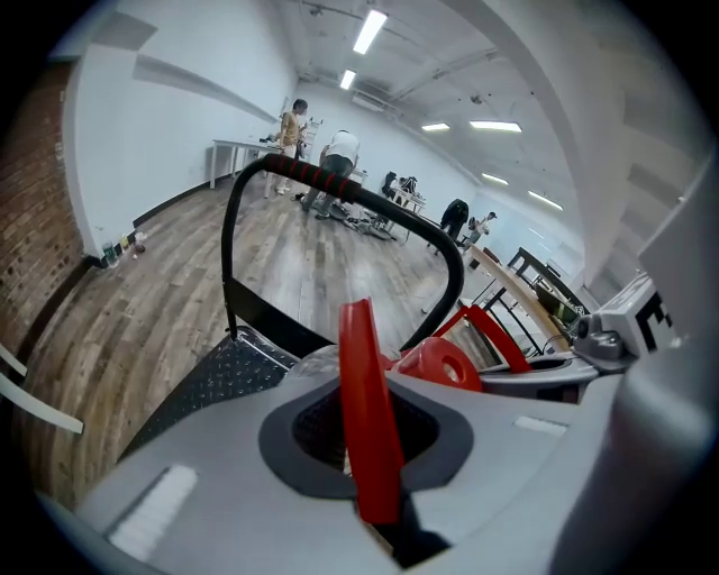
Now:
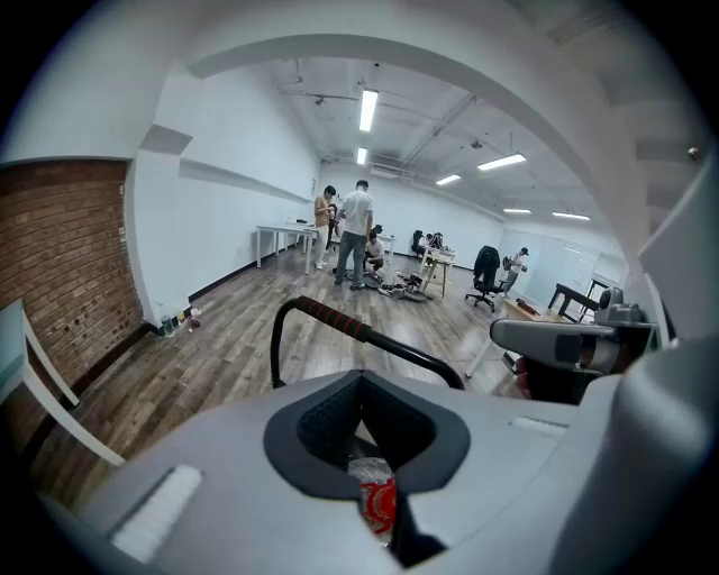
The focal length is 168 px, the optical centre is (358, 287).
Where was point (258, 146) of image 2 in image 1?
[232, 51]
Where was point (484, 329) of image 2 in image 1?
[442, 275]
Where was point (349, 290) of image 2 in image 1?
[314, 218]
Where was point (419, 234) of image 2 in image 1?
[392, 176]
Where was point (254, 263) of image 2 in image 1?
[207, 184]
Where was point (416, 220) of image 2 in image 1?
[392, 161]
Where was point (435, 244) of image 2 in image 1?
[407, 188]
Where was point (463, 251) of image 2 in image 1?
[433, 203]
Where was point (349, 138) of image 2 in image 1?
[338, 58]
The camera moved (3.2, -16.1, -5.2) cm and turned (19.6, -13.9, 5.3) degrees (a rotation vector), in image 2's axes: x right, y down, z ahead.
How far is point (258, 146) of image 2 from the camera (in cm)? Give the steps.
Same point in image 1: (232, 51)
Lens distortion: too large to triangulate
Depth ≈ 184.3 cm
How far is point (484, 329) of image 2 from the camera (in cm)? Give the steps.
Same point in image 1: (442, 275)
Lens distortion: too large to triangulate
Depth ≈ 208.6 cm
